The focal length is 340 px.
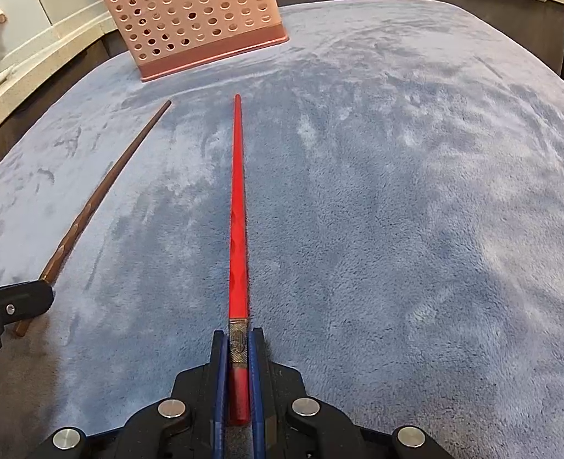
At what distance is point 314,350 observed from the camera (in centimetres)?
11.6

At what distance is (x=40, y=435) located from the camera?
0.103 m

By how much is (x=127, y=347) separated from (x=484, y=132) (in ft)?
0.753

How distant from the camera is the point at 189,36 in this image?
329mm

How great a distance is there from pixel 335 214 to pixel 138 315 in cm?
10.2

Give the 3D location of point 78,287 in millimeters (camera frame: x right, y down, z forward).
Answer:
(-110, 30, 160)

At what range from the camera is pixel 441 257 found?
0.428 feet

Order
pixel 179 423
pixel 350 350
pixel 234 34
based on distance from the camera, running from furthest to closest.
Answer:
pixel 234 34 → pixel 350 350 → pixel 179 423

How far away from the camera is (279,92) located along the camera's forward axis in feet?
0.834

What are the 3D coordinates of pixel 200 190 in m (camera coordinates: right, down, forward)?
(-0.046, -0.023, 0.191)

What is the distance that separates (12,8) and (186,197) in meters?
0.992

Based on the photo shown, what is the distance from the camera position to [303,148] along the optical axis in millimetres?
196

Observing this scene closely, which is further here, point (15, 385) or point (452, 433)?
point (15, 385)

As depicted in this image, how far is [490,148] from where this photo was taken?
168 mm

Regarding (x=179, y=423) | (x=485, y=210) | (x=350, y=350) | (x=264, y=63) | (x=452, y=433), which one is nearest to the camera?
(x=179, y=423)

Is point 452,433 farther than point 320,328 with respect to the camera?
No

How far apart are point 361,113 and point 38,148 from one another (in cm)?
35.5

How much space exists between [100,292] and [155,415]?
4.33 inches

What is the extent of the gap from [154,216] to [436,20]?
1.385 feet

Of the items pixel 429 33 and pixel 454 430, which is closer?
pixel 454 430

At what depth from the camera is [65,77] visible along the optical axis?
56.4 centimetres

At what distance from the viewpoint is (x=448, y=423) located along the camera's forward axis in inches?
3.50

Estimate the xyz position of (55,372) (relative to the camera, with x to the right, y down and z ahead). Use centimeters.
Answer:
(-10.7, 6.7, 12.5)
